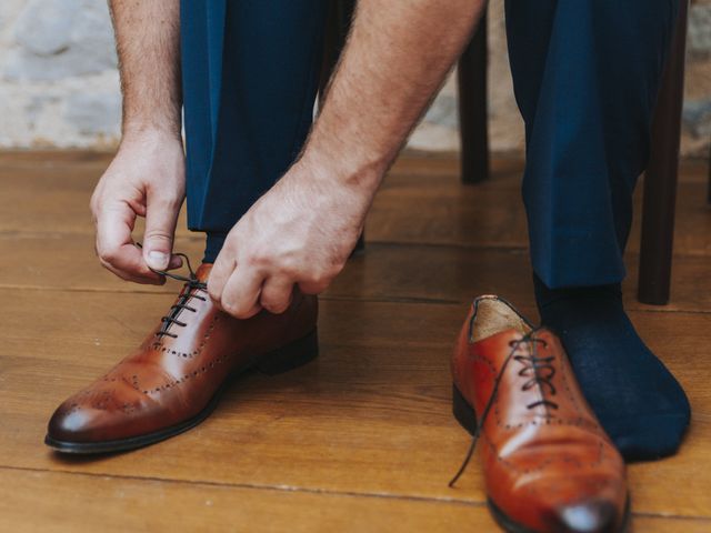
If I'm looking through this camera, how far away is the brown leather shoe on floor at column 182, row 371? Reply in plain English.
Roughly 1.20 m.
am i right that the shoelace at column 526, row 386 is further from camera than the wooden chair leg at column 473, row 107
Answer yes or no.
no
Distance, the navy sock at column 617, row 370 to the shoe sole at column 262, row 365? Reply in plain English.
It's about 0.33 m.
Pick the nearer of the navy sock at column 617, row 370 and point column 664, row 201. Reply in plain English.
It's the navy sock at column 617, row 370.
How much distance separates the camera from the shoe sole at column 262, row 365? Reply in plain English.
It's about 1.31 m away.
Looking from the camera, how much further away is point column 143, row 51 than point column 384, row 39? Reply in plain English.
by 0.21 m
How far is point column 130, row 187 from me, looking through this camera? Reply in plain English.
Roughly 1.27 m.
